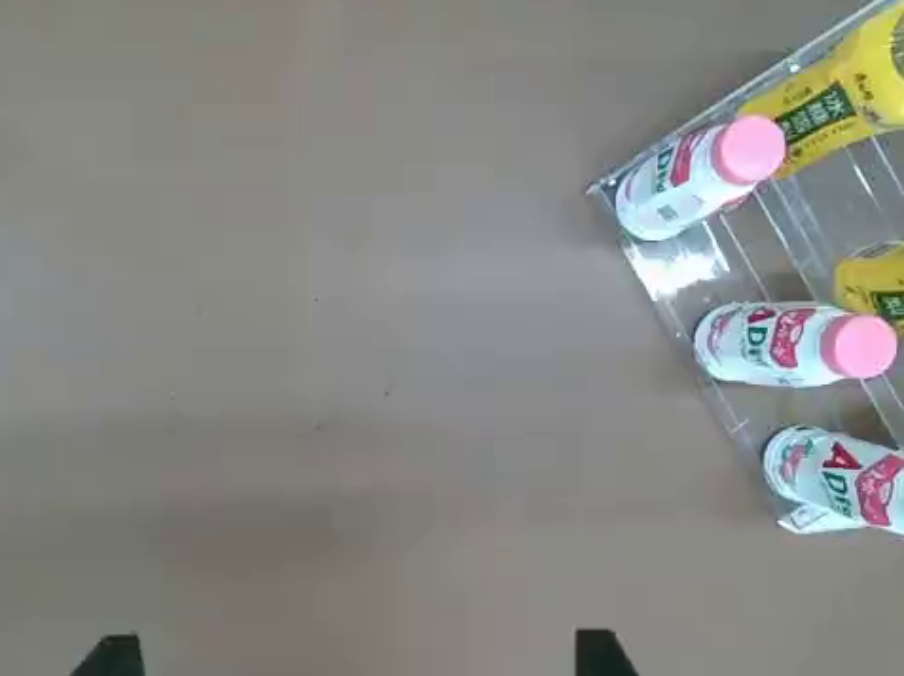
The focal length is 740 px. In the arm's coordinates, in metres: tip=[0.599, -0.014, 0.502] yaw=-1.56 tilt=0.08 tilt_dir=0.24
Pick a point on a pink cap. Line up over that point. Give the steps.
Pink cap: pixel (751, 148)
Where the gripper would land: (408, 418)
Error right in the picture ≈ 0.210 m
Error up in the picture ≈ 0.180 m
Picture right, in the arm's axes = (cos(yaw), sin(yaw)) = (cos(-1.56), sin(-1.56)) = (0.011, -1.000)
Picture up, in the arm's axes = (-sin(yaw), cos(yaw)) = (1.000, 0.011)
Move = error right × picture right + error up × picture up = 0.210 × (0.011, -1.000) + 0.180 × (1.000, 0.011) = (0.182, -0.208) m
Target = tip + move = (0.599, -0.014) + (0.182, -0.208) = (0.781, -0.222) m
Length of the move = √(0.182² + (-0.208)²) = 0.276 m
Lined up before the move (within 0.02 m)? 0.276 ≥ 0.02, so no
